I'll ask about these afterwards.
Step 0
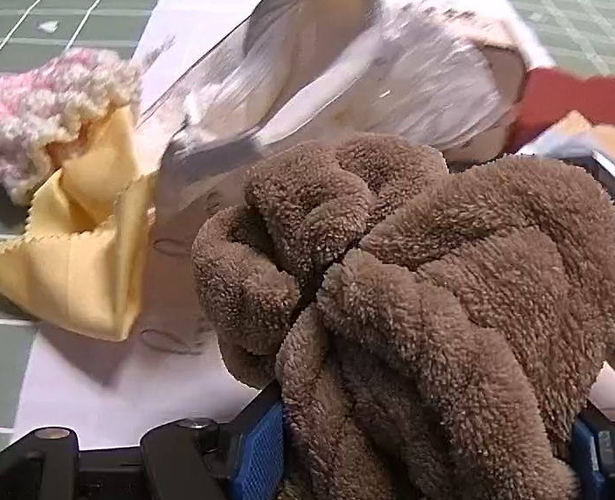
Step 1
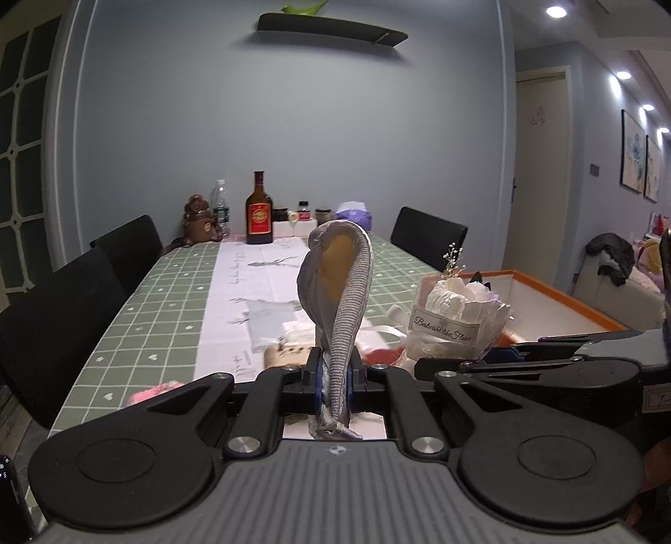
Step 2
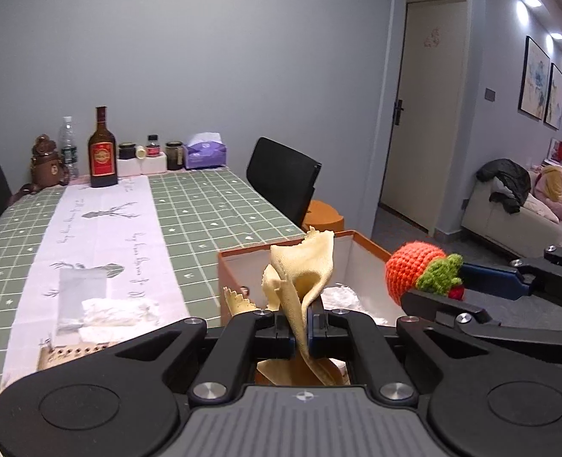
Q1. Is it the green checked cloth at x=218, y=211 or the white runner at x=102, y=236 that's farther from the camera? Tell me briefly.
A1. the green checked cloth

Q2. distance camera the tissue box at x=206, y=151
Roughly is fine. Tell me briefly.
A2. Depth: 1.10 m.

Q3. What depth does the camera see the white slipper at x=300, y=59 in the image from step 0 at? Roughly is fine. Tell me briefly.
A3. Approximately 0.21 m.

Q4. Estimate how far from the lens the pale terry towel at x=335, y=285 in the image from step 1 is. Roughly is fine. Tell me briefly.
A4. The pale terry towel at x=335, y=285 in the image from step 1 sits about 0.13 m away.

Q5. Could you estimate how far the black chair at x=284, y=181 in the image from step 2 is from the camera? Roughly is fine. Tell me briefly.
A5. 0.90 m from the camera.

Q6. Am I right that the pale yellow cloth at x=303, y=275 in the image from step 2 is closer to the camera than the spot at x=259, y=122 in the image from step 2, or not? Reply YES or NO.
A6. YES

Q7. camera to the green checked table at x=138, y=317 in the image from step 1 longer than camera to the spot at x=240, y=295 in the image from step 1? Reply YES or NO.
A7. NO

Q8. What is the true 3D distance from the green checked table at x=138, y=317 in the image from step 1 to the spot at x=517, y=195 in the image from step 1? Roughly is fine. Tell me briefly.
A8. roughly 3.10 m

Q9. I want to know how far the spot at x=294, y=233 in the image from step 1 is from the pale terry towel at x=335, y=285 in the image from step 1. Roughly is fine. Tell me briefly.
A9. About 1.07 m, straight-line.

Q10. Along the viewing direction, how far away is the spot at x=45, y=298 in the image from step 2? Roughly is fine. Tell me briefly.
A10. That's 0.41 m.

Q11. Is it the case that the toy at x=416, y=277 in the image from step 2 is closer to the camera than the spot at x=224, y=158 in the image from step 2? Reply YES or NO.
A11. YES

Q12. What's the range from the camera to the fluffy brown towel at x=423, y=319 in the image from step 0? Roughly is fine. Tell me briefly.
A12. Depth: 0.12 m.

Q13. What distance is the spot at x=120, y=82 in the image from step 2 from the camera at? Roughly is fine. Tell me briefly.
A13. Roughly 0.93 m from the viewpoint.

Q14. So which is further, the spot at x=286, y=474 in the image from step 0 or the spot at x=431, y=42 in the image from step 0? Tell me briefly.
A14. The spot at x=431, y=42 in the image from step 0 is further.

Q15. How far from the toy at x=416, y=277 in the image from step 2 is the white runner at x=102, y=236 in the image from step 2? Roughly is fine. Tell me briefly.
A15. My estimate is 0.65 m.

